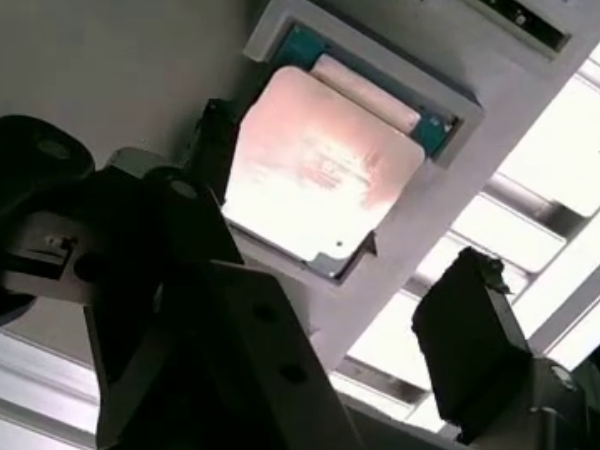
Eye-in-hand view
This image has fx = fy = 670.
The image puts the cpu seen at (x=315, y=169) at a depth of 0.164 metres.
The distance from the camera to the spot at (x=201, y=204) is 0.112 metres.
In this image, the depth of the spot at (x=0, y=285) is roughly 0.097 metres.
